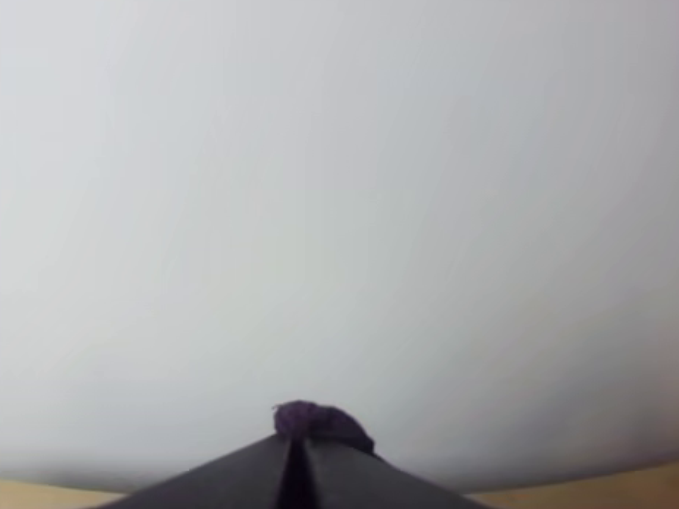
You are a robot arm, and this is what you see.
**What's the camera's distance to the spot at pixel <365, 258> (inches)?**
21.5 in.

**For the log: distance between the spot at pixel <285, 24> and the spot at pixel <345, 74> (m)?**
0.081 m.

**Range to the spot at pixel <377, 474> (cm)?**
7.2 cm.

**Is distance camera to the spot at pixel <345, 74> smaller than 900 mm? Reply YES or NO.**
YES.

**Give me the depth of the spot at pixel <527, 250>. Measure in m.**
0.580 m.

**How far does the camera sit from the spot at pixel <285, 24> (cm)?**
48.0 cm.

